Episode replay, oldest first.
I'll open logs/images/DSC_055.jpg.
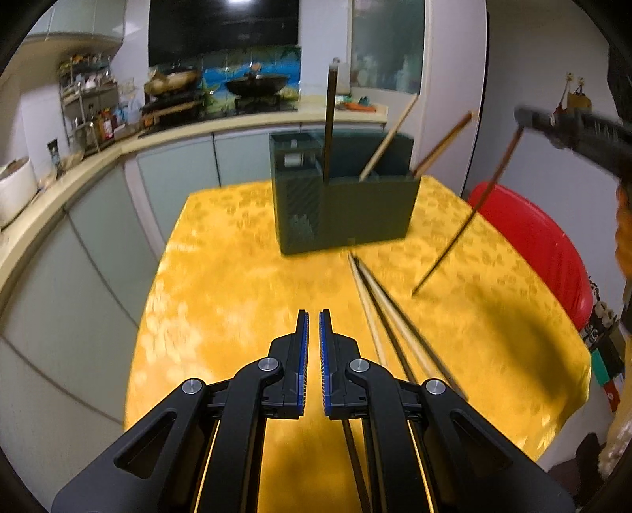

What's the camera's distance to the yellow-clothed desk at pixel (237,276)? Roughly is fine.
0.32 m
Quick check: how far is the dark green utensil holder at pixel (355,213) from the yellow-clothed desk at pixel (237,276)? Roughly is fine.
0.18 m
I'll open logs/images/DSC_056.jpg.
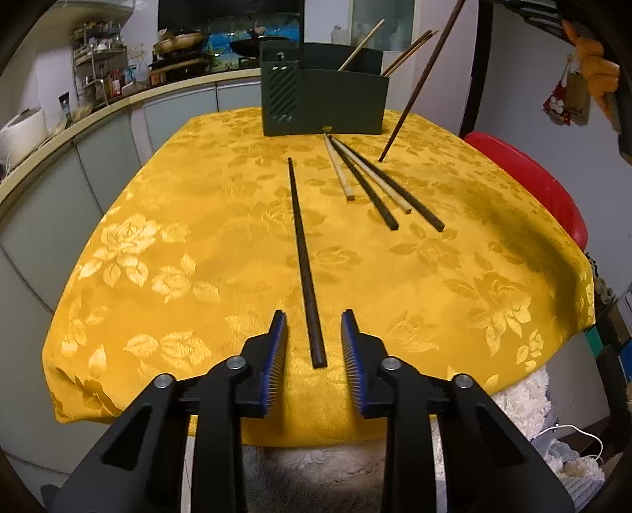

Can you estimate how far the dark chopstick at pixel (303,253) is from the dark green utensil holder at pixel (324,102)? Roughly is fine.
0.29 m
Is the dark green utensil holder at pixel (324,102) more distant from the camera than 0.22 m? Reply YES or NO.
YES
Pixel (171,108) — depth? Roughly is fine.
0.79 m
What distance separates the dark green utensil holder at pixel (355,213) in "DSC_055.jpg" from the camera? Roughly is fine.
0.33 m
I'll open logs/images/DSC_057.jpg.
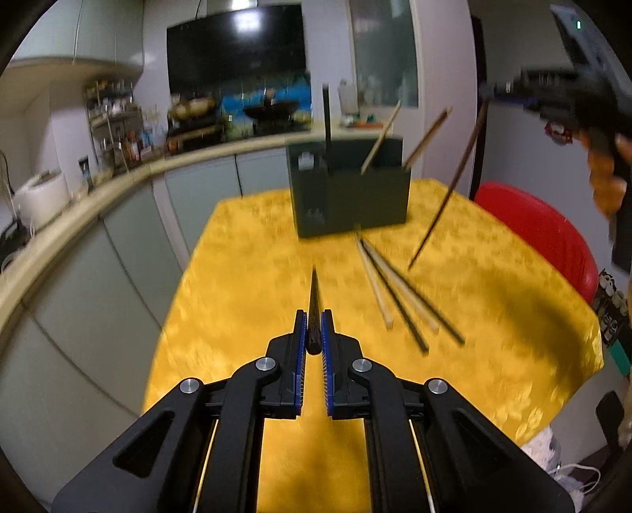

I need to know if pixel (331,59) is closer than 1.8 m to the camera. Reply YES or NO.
YES
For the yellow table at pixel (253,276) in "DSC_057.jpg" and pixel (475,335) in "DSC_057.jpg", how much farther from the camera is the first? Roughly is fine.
0.12 m
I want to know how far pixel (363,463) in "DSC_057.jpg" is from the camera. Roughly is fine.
0.14 m
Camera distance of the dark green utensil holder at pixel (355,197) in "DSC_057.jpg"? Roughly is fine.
0.39 m
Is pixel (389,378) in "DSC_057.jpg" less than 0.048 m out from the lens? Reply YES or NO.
NO
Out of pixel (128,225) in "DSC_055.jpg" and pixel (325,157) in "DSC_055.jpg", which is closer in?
Pixel (325,157) in "DSC_055.jpg"
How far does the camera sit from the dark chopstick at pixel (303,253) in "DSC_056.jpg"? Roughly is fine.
0.17 m
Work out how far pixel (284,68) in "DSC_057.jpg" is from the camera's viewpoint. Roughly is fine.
1.10 m
